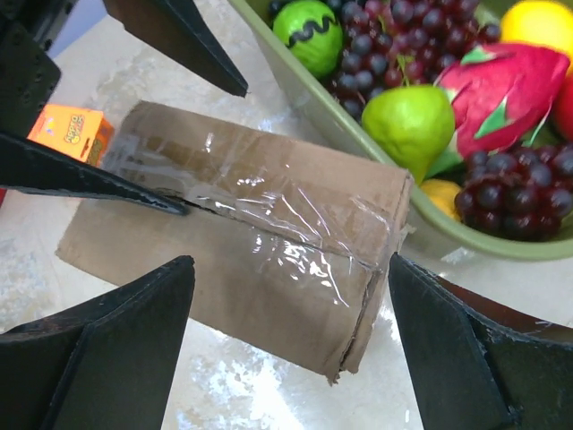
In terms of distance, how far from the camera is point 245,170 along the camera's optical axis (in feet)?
0.603

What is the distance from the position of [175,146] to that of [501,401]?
0.598 ft

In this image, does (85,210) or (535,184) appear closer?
(85,210)

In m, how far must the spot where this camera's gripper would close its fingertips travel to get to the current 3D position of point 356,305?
0.035

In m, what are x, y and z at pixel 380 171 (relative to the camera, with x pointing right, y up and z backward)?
(0.043, 0.024, -0.174)

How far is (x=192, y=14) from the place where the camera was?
0.149 metres

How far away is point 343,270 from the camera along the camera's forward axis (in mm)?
159

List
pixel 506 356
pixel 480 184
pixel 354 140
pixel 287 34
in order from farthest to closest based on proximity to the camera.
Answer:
1. pixel 287 34
2. pixel 480 184
3. pixel 354 140
4. pixel 506 356

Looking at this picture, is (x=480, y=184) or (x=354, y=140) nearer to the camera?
(x=354, y=140)

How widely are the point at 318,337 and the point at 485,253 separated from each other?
11.4 centimetres

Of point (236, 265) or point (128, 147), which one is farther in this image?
point (128, 147)

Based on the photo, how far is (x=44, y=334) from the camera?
65 mm

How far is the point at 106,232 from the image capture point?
7.46 inches

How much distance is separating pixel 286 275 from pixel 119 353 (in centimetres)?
8.7

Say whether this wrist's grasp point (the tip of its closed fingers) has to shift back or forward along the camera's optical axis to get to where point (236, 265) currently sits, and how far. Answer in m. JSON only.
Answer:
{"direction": "forward", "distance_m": 0.020}

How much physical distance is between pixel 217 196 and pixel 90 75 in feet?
1.564

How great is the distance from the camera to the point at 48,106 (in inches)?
18.31

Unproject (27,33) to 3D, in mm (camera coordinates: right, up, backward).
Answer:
(-103, 72, -134)

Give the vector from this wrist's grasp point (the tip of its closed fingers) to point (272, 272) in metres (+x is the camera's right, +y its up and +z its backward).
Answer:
(-0.009, -0.006, -0.016)

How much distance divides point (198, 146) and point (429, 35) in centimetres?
28.2

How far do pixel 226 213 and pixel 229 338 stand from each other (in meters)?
0.240

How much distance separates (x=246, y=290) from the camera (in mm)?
166

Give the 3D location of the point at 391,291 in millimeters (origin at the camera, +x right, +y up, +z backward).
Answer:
(41, -30, -148)

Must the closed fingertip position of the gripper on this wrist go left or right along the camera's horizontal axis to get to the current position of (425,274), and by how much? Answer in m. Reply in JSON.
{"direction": "right", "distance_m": 0.048}

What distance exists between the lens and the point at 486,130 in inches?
11.47

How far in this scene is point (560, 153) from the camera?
25.7 centimetres

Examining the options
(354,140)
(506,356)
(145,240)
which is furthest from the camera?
(354,140)
